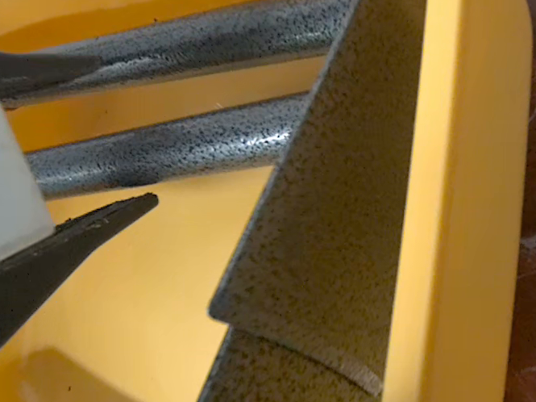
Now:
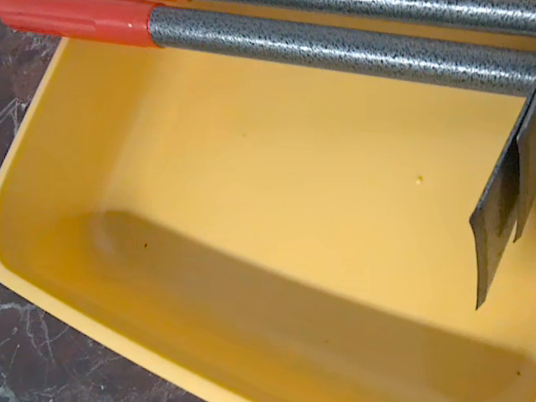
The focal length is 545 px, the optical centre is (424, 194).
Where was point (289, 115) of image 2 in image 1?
[167, 209]
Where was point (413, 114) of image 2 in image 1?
hidden
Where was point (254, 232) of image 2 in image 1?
[148, 368]
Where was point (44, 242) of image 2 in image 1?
out of view
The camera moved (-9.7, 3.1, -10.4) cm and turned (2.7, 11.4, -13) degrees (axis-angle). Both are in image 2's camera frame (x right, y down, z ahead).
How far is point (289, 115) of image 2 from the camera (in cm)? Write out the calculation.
Same point in image 1: (167, 209)
Lens distortion: small
Corrected for the turn = (167, 209) rotated by (-2.7, -11.4, 13) degrees = (20, 159)
Parallax in x = 20 - 289 = -269 px
Pixels from centre = 20 - 424 = -404 px
Depth = (focal length · move right - pixels from centre · move ahead) / parallax = (545 · (-9.7) - (-404) · (-10.4)) / (-269) = (-5286.5 - 4201.6) / (-269) = -9488.1 / (-269) = 35.3 cm
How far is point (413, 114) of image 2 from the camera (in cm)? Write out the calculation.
Same point in image 1: hidden, so can't triangulate
Depth by eye ≈ 31.9 cm
